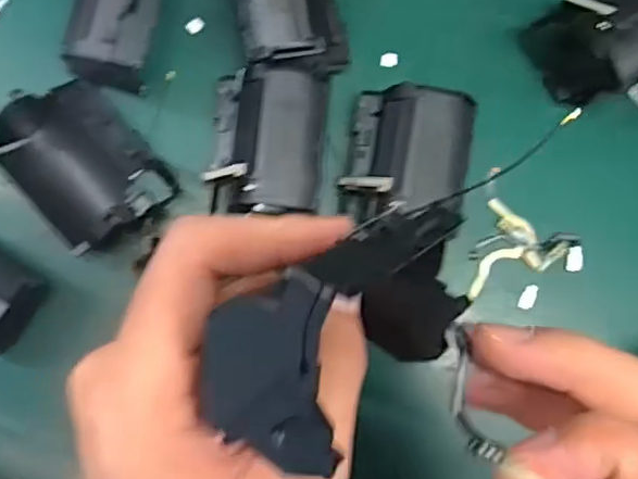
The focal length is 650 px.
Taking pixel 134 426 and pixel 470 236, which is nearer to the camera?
pixel 134 426

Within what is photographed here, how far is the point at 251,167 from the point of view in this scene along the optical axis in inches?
10.51

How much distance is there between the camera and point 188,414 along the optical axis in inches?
6.06

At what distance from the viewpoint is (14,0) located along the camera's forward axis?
0.298 metres

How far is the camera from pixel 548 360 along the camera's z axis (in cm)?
16.7

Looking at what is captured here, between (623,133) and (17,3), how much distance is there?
30.7 cm

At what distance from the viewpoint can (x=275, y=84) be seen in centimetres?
27.0

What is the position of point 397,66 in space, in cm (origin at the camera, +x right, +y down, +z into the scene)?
(3.8, -8.5, 31.7)

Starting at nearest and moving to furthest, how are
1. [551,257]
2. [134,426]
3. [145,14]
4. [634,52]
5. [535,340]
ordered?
1. [134,426]
2. [535,340]
3. [145,14]
4. [634,52]
5. [551,257]

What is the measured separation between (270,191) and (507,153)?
0.137 m

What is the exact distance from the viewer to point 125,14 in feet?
0.844

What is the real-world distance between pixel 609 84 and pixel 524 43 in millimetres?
46

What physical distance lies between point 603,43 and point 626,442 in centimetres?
20.0

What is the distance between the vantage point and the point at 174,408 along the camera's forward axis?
15.3cm

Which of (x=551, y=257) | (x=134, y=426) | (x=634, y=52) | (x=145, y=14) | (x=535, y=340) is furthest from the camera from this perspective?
(x=551, y=257)

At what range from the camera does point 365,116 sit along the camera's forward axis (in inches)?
11.81

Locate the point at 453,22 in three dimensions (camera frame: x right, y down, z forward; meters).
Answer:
(0.067, -0.109, 0.321)

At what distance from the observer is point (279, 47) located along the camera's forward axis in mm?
272

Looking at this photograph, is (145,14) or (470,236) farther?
(470,236)

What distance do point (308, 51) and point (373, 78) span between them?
4.9cm

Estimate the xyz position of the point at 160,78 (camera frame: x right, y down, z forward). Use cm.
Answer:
(-7.6, -7.7, 30.2)

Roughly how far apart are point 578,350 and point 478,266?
0.489 feet

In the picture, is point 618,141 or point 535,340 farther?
point 618,141
